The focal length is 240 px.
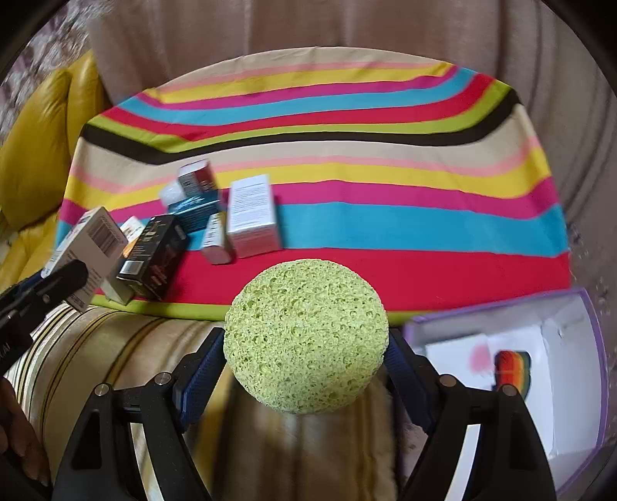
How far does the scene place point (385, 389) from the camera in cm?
14.1

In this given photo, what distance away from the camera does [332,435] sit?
10.0cm

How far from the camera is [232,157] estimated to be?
0.345 m

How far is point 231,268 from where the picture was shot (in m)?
0.214

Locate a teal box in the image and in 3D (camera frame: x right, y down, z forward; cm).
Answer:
[192, 210], at (-11.7, -5.9, 22.5)

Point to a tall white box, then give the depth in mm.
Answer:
(253, 215), 200 mm

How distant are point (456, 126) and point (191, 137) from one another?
54.7cm

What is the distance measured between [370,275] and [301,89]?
19.82 inches

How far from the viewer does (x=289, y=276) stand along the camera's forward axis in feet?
0.358

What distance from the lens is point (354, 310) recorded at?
0.098 meters

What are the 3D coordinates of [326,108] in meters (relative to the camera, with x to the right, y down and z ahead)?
(0.049, -0.341, 0.430)

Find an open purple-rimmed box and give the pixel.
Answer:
(594, 370)

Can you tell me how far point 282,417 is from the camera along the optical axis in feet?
0.344

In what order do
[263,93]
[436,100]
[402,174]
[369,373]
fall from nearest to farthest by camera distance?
[369,373], [402,174], [436,100], [263,93]

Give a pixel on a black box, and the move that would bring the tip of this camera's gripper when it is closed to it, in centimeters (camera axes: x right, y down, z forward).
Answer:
(154, 256), offset (-13.7, -4.6, 5.5)

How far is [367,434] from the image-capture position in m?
0.107

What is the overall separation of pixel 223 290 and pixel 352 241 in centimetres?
12.6

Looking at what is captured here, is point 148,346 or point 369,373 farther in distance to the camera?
point 148,346

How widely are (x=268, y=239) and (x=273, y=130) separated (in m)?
0.302

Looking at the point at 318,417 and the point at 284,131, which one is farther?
the point at 284,131

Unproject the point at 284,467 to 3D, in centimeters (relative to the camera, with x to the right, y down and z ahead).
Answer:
(-0.9, 9.7, 8.3)

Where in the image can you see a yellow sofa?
(34, 153)

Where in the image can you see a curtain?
(308,27)
